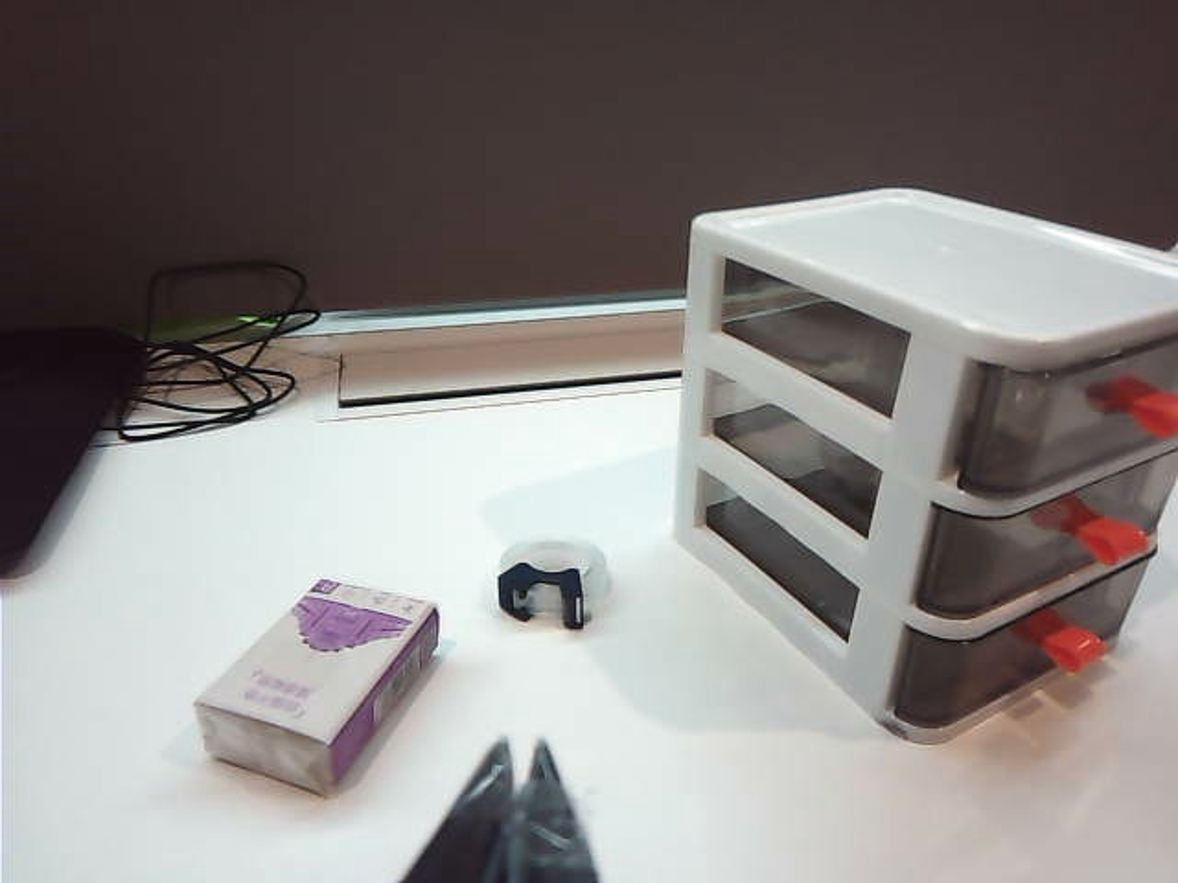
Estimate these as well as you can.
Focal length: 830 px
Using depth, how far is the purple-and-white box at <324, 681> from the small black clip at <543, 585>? 100 millimeters
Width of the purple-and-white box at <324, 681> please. 55 millimeters
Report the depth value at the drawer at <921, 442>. 266 millimeters
